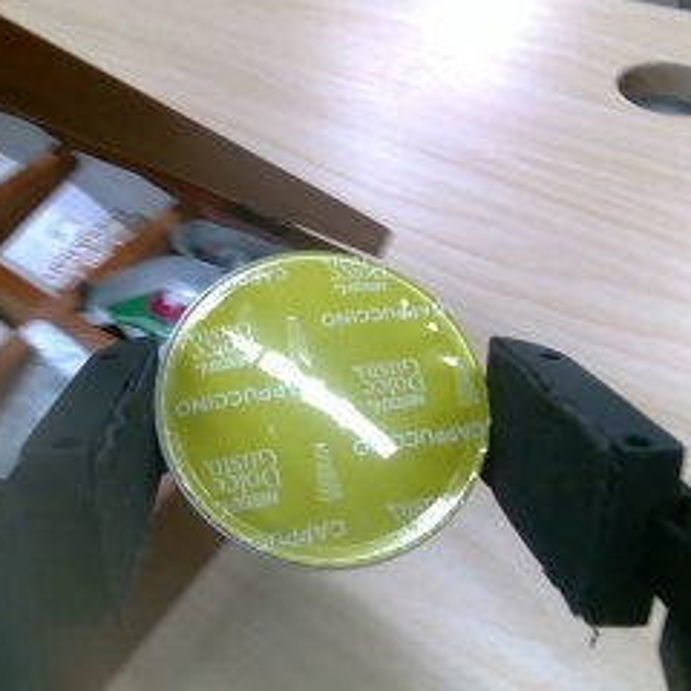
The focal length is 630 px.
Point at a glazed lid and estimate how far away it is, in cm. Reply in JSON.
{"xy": [323, 413], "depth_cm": 8.4}
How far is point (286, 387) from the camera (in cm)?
8.5
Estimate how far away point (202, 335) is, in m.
0.089
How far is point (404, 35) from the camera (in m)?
0.360
